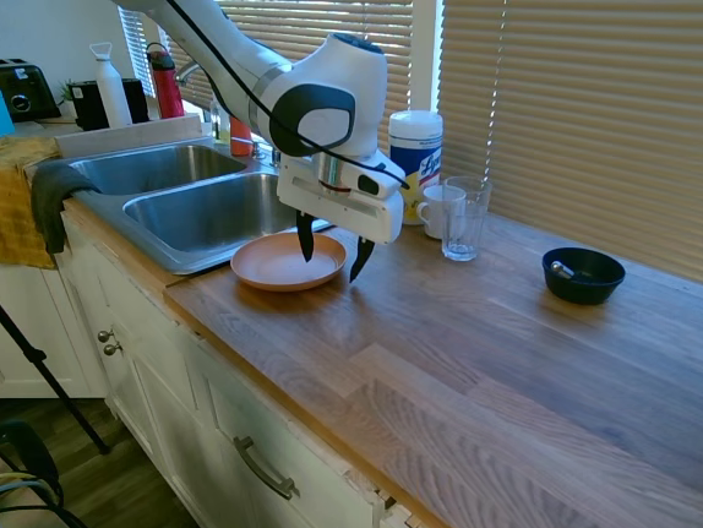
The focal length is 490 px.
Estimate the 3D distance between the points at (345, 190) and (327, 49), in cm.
18.0
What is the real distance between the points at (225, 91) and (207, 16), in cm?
8.3
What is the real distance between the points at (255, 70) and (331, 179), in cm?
15.9
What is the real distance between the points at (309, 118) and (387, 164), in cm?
15.9
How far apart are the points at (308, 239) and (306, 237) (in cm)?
0.4
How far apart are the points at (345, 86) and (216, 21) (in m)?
0.154
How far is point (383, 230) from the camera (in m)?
0.681
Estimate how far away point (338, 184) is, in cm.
64.9
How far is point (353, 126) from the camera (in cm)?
58.0
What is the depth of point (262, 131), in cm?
55.4
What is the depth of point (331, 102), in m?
0.536
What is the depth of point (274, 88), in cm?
52.5
